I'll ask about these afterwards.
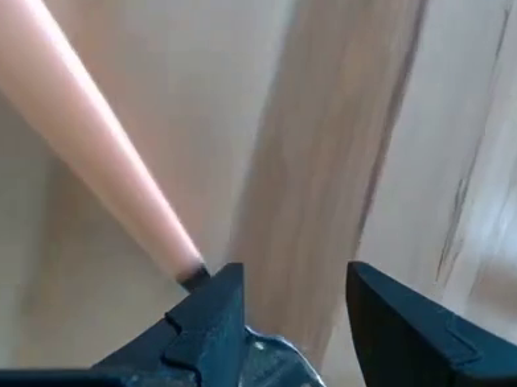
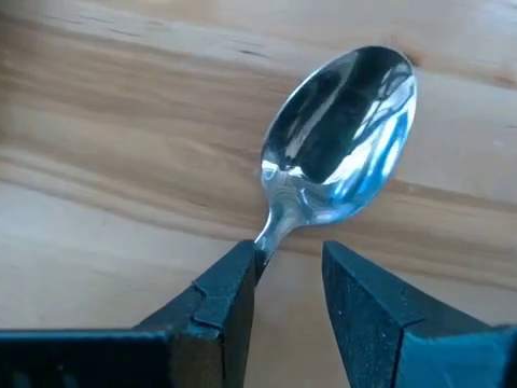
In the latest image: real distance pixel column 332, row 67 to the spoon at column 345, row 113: 16 millimeters
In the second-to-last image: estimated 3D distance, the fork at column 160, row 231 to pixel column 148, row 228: 3 millimeters
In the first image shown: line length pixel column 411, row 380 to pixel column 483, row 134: 111 millimeters
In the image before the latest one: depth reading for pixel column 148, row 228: 116 millimeters
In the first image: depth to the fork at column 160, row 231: 118 millimeters
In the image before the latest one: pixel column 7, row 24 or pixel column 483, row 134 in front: pixel column 7, row 24
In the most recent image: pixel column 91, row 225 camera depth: 120 millimeters
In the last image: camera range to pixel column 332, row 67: 113 millimeters
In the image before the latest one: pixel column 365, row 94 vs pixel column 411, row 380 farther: pixel column 365, row 94
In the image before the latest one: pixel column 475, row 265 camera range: 163 millimeters
